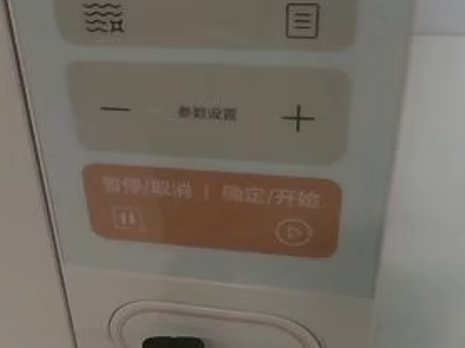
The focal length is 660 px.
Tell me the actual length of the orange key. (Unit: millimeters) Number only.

59

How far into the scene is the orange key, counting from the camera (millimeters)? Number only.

153

